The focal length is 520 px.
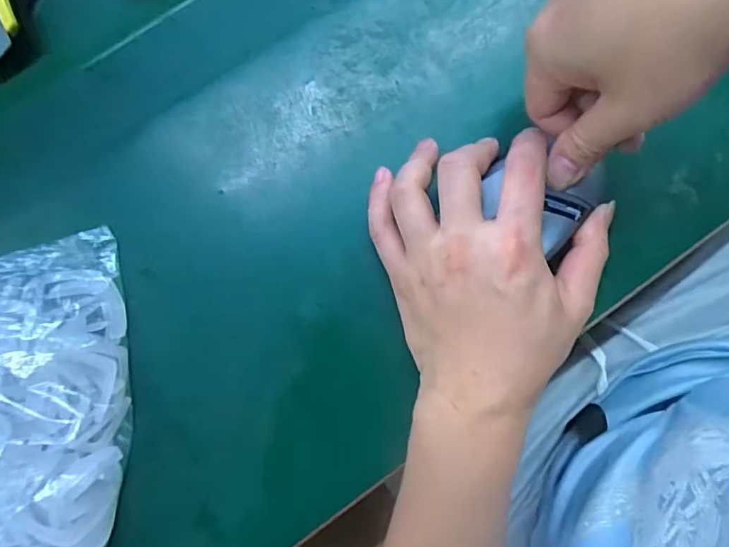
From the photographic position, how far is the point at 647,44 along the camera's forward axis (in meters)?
0.190

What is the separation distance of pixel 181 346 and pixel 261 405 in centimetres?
5.8

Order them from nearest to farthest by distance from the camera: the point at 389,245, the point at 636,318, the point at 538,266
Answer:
the point at 538,266 < the point at 389,245 < the point at 636,318

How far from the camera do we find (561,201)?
0.272m

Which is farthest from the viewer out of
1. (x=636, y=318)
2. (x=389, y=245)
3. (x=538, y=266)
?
(x=636, y=318)

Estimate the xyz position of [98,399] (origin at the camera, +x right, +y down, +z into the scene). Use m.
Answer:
(-0.146, 0.069, 0.303)

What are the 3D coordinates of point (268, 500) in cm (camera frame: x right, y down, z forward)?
(-5.4, 13.1, 31.0)

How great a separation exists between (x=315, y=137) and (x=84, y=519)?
9.70 inches

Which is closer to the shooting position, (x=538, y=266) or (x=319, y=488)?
(x=538, y=266)

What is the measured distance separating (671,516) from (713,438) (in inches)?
1.91

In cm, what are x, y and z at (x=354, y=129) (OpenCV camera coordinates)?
(-0.5, -8.8, 31.4)

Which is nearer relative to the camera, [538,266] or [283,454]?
[538,266]

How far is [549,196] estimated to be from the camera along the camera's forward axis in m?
0.271

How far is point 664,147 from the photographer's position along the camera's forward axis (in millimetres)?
306

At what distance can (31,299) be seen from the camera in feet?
0.974

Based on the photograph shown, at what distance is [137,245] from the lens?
0.308 m

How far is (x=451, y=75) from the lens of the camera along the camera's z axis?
0.312m

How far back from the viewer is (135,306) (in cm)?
31.0

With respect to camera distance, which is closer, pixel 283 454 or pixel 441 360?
pixel 441 360

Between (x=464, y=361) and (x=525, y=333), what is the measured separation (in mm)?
35

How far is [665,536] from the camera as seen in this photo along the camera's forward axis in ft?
0.792

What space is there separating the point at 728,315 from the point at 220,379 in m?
0.374

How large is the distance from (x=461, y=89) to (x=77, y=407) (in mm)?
284
